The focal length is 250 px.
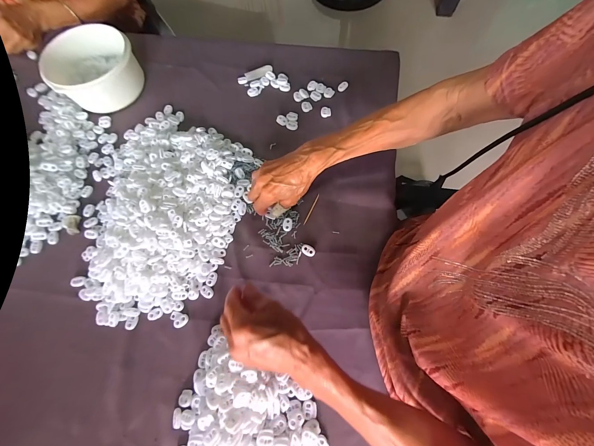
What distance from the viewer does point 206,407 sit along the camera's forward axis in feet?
1.05

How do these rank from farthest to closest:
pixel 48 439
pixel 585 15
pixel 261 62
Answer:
pixel 261 62
pixel 48 439
pixel 585 15

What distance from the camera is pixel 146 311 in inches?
14.97

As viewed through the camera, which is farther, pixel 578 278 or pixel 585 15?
pixel 585 15

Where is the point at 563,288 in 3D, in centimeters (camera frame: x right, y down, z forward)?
(17.1, 4.2, 16.1)

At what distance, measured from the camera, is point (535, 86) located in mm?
220

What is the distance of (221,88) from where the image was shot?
52.2 centimetres

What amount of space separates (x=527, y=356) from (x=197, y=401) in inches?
14.37

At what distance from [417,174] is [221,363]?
36.75 inches

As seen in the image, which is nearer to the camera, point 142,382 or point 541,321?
point 541,321

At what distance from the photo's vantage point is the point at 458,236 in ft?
0.84

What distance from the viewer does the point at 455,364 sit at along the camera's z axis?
8.89 inches

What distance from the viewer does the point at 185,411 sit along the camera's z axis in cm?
33.4

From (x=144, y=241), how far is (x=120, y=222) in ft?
0.19

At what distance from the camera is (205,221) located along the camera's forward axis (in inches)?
16.25

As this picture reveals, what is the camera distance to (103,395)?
13.91 inches

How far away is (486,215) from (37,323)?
61.4 centimetres

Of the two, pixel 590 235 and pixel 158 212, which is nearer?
pixel 590 235

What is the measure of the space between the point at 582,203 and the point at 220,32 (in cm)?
217.4

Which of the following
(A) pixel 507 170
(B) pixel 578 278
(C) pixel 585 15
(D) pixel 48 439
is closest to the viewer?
(B) pixel 578 278

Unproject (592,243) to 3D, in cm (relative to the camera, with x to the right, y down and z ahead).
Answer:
(17.0, 1.2, 14.5)

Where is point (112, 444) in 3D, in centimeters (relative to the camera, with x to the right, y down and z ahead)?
(-24.2, 29.0, 33.0)

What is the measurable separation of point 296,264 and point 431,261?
194 mm
